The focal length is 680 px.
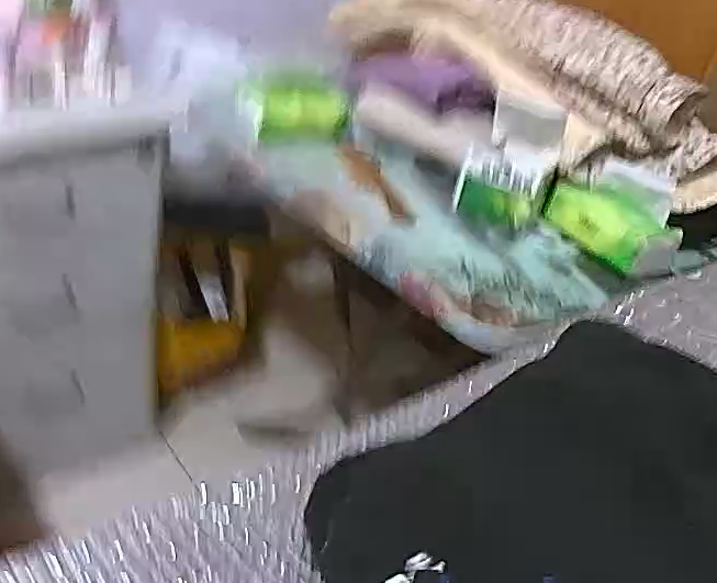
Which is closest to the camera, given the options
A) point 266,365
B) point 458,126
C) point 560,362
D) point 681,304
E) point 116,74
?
point 560,362

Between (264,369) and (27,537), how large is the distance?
0.566m

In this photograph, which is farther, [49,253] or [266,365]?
[266,365]

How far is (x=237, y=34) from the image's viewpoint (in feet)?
4.367

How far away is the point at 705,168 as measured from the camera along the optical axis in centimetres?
74.8

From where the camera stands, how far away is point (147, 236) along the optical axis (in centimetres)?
90.5

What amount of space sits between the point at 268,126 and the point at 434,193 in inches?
8.61

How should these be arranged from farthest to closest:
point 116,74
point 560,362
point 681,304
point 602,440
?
point 116,74
point 681,304
point 560,362
point 602,440

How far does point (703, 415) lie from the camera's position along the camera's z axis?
7.57 inches

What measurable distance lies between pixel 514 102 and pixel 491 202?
0.387 feet

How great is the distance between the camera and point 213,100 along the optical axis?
0.864 metres

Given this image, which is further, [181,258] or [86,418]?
[181,258]

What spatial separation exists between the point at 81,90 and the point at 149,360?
42.1 cm

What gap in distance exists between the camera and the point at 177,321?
3.607 feet

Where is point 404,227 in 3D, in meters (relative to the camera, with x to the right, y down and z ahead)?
(0.044, -0.063, 0.663)

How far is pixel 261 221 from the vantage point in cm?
129.1

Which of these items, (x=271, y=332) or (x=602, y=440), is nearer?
(x=602, y=440)

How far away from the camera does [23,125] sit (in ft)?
2.409

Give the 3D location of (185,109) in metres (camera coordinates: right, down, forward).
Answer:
(-0.239, -0.248, 0.869)

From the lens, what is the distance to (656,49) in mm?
958

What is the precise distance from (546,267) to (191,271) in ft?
2.357

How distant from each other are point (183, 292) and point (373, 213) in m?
0.579

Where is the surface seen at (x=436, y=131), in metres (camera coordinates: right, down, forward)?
(0.086, -0.190, 0.779)
